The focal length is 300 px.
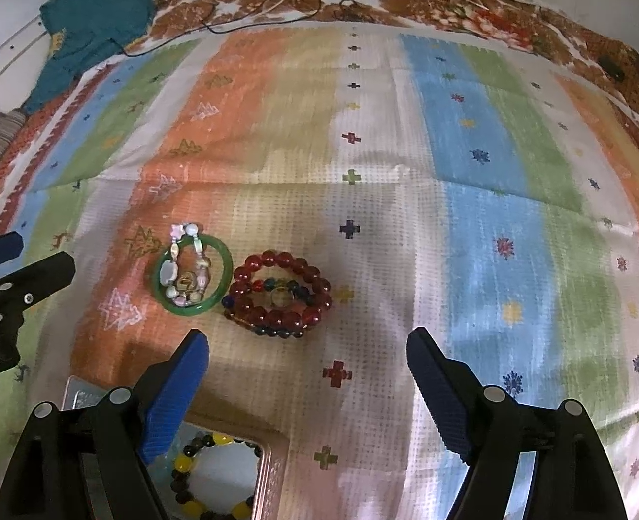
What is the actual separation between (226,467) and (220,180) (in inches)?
9.82

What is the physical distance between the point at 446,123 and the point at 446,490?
35.4cm

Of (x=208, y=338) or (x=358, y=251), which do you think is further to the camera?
(x=358, y=251)

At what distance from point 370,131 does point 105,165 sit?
12.96 inches

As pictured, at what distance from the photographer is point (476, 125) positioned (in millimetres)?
304

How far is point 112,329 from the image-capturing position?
21.1 cm

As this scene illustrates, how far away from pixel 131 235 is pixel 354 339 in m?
0.23

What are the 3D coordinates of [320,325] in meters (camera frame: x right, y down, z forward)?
(0.001, 0.047, 0.213)

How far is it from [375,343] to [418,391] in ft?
0.15

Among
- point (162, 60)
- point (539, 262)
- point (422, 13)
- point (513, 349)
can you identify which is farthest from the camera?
point (422, 13)

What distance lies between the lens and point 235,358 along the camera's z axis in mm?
207

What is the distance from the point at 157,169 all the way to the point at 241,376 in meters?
0.24

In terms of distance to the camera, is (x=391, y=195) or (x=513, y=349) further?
(x=391, y=195)

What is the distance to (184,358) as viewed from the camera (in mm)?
89

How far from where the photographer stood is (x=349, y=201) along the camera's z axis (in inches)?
10.05

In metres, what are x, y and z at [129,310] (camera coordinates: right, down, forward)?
(-0.163, 0.043, 0.222)

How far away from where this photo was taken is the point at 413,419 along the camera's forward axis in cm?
17.4

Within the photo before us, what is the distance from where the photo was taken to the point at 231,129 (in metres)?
0.31

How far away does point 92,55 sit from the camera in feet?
1.57

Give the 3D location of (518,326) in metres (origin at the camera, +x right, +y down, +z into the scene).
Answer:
(0.160, 0.053, 0.202)

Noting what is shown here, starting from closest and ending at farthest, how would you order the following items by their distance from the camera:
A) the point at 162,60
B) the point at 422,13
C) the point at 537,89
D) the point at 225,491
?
the point at 225,491 < the point at 537,89 < the point at 162,60 < the point at 422,13

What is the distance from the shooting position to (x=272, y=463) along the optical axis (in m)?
0.13

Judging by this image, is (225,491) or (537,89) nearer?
(225,491)
